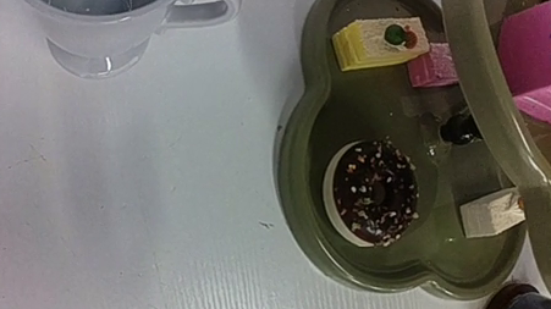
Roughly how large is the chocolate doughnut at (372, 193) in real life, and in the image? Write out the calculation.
Actual size ≈ 6.6 cm
Edges: (370, 141), (370, 246)
Size in the image = 246 - 141 = 105 px
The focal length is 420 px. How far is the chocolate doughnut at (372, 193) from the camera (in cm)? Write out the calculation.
Depth = focal length × actual size / size in the image = 420 × 6.6 / 105 = 26.4 cm
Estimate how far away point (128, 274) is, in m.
0.218
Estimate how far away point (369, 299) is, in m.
0.279
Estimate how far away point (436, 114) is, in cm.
32.6
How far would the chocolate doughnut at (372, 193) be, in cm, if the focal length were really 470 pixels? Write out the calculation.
Depth = focal length × actual size / size in the image = 470 × 6.6 / 105 = 29.5 cm
